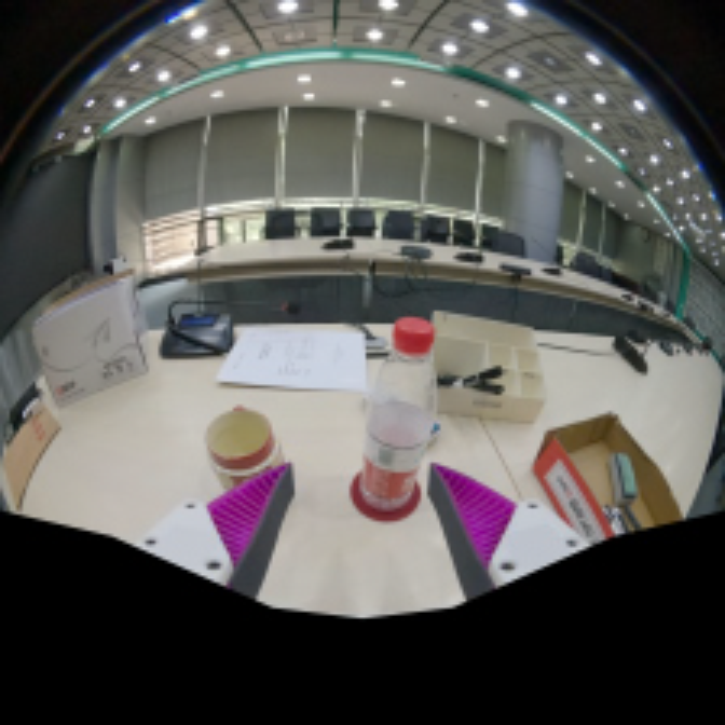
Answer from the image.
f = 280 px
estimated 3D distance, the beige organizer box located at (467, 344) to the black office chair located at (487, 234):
5.73 m
